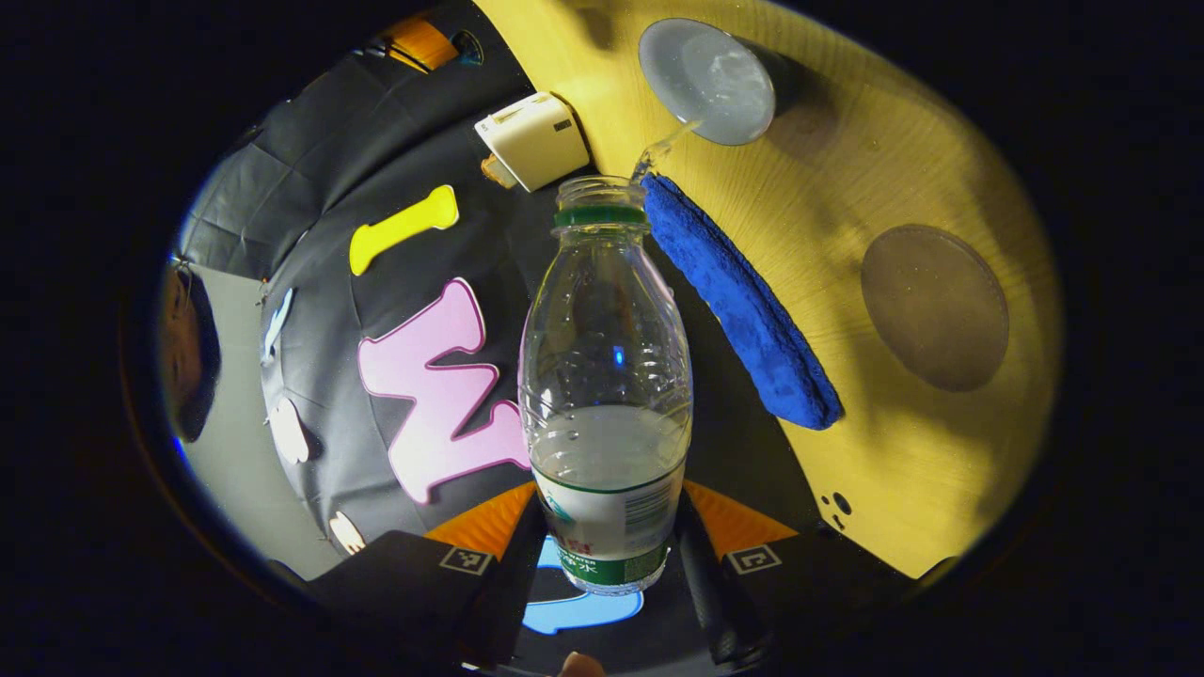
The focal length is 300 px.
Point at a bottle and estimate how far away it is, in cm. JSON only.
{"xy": [604, 354], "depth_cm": 8.3}
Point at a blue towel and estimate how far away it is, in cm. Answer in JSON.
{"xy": [767, 339], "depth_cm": 23.7}
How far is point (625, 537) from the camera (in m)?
0.09
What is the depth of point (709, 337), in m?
0.41
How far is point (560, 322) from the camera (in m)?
0.09
